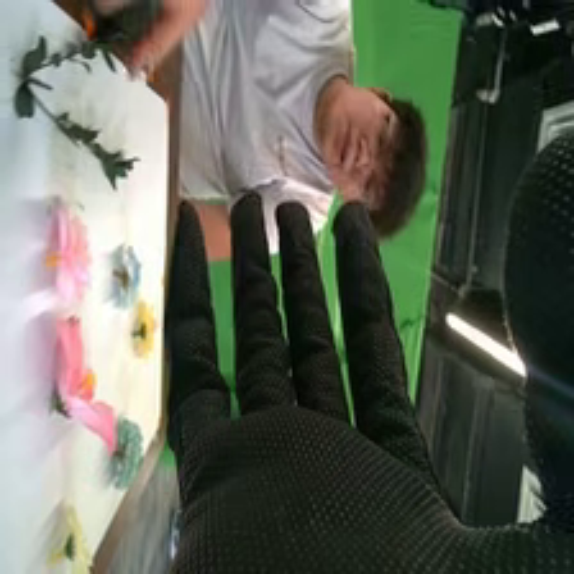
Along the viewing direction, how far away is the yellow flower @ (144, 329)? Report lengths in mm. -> The depth is 365 mm.
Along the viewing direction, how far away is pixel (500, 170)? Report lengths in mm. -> The depth is 2430 mm.
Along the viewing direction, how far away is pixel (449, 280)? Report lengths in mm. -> The depth is 2888 mm.
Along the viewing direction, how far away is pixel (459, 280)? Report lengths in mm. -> The depth is 2754 mm.
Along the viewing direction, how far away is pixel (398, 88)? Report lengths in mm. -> The depth is 1443 mm.
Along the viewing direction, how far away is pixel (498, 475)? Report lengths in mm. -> The depth is 2081 mm.
